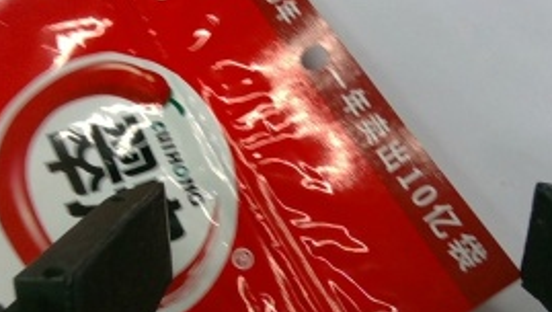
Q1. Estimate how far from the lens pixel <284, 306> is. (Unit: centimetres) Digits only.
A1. 10.6

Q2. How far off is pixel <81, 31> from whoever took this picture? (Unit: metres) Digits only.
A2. 0.145

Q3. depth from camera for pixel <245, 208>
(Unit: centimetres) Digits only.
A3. 11.7

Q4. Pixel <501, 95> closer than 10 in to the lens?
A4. yep

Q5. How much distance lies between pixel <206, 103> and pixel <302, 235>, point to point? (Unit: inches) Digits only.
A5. 1.9

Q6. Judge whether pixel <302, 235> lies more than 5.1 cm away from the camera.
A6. yep

